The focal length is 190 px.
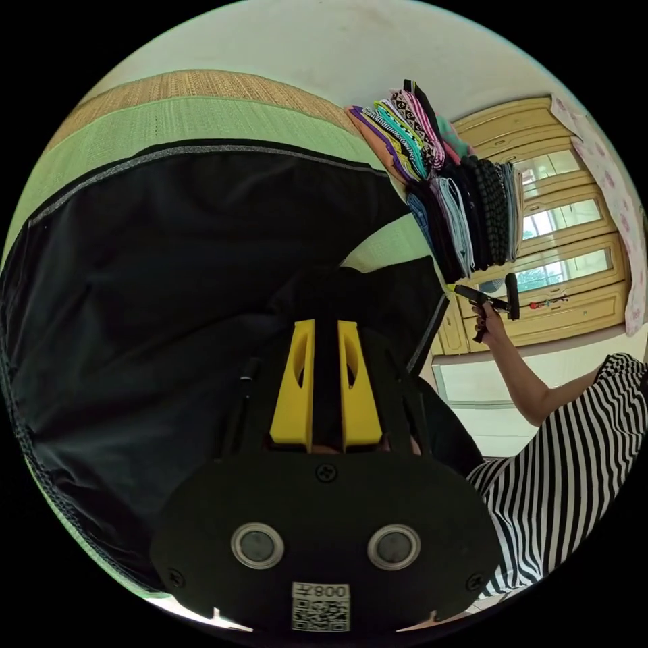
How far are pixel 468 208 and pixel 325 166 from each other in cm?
55.5

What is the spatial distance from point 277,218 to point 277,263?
71mm

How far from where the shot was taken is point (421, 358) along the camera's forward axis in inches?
13.77

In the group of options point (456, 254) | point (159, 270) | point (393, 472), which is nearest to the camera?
point (393, 472)

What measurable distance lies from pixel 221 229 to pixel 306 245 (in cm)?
11.1

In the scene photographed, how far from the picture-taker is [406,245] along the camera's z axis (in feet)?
1.569

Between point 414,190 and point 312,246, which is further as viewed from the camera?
point 414,190

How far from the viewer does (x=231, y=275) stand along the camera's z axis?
17.5 centimetres

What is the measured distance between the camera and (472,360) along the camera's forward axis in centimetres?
149.6

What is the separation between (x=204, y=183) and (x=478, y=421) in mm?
2760

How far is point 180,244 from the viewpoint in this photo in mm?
144

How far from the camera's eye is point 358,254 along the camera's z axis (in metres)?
0.316

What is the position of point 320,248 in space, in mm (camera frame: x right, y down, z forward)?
(-9, -116, 257)

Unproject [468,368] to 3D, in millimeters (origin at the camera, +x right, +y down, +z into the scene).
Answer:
(1397, 375, 1540)

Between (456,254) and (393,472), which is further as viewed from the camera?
(456,254)

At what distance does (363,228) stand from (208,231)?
0.288 metres

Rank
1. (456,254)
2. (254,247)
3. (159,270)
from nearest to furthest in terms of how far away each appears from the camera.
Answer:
1. (159,270)
2. (254,247)
3. (456,254)

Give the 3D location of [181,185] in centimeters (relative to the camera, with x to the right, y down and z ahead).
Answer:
(-16.3, -16.2, 13.9)

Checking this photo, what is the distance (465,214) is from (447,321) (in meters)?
1.279

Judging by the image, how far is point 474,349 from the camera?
4.951 ft

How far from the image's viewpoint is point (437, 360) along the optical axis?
1853mm

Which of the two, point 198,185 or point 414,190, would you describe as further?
point 414,190

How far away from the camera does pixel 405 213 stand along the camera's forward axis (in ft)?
1.758
